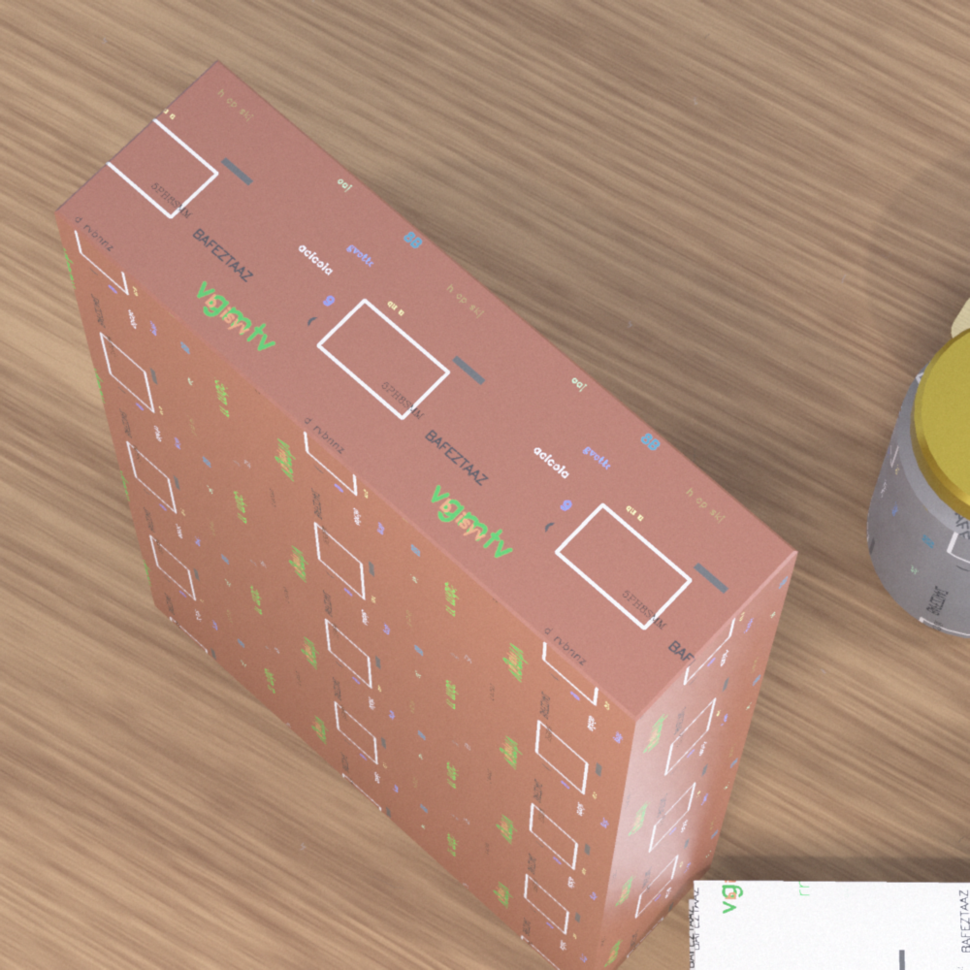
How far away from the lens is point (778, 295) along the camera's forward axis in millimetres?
1201

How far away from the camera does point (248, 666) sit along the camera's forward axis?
111.6cm

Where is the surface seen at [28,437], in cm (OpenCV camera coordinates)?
(-15.8, -1.6, 118.0)

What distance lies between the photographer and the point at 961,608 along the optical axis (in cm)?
112.5

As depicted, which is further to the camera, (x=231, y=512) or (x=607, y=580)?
(x=231, y=512)

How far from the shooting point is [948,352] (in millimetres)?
1070

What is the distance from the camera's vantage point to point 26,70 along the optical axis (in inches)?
48.43

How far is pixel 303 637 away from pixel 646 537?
0.695 feet

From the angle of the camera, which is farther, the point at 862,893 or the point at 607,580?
the point at 862,893

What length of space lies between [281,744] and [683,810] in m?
0.200

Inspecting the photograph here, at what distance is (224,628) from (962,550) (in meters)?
0.237

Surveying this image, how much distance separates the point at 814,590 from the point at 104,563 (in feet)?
0.795

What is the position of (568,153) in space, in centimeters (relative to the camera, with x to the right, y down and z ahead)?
(3.0, -11.8, 122.0)

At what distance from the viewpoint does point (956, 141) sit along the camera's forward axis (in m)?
1.223

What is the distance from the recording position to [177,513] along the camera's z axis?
102.3 centimetres

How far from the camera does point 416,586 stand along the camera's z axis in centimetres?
87.8

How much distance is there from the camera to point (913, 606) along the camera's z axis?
3.756 ft

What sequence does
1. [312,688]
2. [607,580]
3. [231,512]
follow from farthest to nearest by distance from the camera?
[312,688], [231,512], [607,580]

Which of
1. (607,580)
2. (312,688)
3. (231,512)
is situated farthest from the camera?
(312,688)

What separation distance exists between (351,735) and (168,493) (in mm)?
113

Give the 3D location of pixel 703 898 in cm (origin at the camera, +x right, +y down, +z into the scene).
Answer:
(7.0, 13.3, 109.6)

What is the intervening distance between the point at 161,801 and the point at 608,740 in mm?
317

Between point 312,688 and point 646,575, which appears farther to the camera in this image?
point 312,688
